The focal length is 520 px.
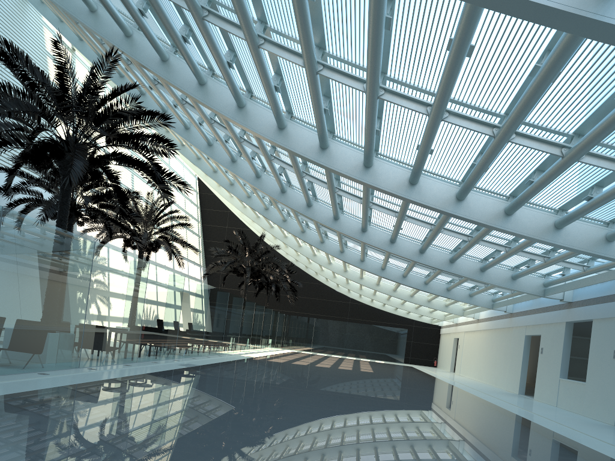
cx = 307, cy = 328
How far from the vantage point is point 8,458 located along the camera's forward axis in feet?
13.9

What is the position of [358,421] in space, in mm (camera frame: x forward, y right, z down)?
(8512, 835, 1526)

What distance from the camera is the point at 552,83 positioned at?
20.2 ft

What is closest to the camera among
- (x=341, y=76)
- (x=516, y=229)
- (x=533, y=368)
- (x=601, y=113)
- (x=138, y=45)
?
(x=601, y=113)

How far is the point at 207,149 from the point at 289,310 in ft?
82.5

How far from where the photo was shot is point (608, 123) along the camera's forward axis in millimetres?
5923

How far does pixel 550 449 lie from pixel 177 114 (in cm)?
1386

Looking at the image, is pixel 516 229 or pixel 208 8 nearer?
pixel 208 8

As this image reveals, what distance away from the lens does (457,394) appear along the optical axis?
16710 millimetres

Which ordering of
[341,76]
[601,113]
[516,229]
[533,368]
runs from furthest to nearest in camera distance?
[533,368] → [516,229] → [341,76] → [601,113]

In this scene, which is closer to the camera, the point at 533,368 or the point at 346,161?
the point at 346,161

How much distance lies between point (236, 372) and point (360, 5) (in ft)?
34.4

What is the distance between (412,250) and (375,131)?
789cm

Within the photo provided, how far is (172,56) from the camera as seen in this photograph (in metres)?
10.8

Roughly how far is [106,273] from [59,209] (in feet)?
5.73

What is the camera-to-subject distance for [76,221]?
59.7ft

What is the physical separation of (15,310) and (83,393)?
6.54ft

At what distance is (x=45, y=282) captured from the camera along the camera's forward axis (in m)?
9.34

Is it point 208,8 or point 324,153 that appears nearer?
point 208,8

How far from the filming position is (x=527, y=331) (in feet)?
64.4

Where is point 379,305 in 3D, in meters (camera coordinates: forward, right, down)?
(40.43, 5.54, -1.70)

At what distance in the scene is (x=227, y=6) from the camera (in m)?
7.64

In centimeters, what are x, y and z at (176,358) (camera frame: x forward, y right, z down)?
(1665, -415, 98)
